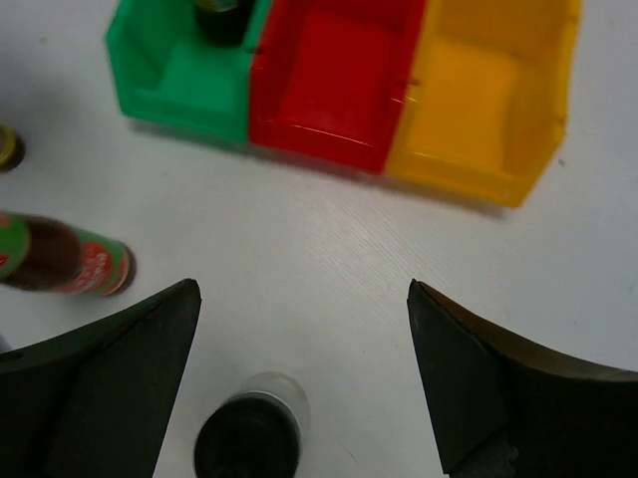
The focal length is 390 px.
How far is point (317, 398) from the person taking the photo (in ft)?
1.087

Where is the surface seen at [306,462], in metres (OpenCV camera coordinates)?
(-0.011, 0.181, 0.322)

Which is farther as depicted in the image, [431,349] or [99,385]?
[431,349]

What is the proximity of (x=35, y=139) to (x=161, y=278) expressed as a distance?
0.192 m

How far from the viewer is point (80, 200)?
0.366m

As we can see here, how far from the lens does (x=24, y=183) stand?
37.0cm

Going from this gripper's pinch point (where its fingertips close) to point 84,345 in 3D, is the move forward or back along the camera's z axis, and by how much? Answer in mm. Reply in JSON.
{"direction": "back", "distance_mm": 67}

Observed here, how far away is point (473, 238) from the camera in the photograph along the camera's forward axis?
35.2cm

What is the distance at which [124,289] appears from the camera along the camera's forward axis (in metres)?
0.351

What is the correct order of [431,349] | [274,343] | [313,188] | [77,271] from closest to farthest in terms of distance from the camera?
[431,349] → [77,271] → [274,343] → [313,188]

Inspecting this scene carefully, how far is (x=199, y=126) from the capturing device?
34.3cm

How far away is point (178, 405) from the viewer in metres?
0.333

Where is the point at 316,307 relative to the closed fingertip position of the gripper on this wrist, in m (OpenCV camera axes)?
(0.004, 0.038, 0.195)

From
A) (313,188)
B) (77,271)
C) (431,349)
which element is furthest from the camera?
(313,188)

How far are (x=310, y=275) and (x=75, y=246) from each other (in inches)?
7.18

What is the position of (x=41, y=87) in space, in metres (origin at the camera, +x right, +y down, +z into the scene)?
(-0.279, -0.159, 0.388)

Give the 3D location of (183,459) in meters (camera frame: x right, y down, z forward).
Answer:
(-0.114, 0.180, 0.325)

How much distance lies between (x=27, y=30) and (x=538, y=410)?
1.763 feet

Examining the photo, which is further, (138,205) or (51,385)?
(138,205)

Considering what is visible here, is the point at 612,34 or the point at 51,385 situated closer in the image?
the point at 51,385

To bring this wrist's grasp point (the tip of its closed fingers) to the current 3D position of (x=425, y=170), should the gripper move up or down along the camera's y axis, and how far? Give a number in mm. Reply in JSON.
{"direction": "up", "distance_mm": 79}

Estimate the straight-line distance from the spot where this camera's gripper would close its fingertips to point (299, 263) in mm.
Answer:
203

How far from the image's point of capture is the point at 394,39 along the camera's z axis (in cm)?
38.4

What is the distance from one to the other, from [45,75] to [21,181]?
0.113 m

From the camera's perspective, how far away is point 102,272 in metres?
0.298

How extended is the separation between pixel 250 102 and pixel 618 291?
0.358 meters

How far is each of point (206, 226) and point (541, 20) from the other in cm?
34.6
